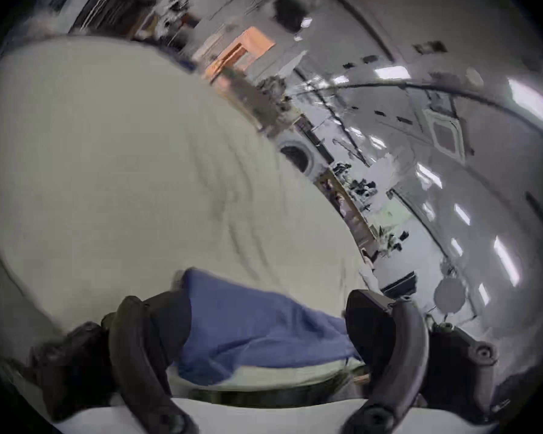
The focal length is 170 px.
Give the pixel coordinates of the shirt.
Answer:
(258, 328)

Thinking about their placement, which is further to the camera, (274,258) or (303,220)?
(303,220)

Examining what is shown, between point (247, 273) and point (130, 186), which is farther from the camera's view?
point (247, 273)

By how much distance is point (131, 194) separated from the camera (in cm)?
17.4

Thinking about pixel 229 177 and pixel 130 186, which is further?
pixel 229 177

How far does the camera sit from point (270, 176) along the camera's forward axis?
60.6 centimetres

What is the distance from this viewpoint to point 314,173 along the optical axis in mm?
1777

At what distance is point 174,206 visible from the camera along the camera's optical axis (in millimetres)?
224

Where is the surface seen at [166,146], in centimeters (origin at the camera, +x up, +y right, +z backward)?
(13.0, -19.3, -26.2)

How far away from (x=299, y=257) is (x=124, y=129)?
478 millimetres

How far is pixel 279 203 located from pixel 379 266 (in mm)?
5045

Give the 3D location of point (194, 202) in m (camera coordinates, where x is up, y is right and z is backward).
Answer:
(0.023, -0.123, -0.259)

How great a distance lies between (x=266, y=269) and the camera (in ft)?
1.024

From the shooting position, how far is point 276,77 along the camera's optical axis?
4.541ft

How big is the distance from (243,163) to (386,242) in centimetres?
464.6

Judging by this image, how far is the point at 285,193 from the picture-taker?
0.629 meters

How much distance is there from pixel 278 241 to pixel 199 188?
0.214 meters

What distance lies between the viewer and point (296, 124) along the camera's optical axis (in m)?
1.456
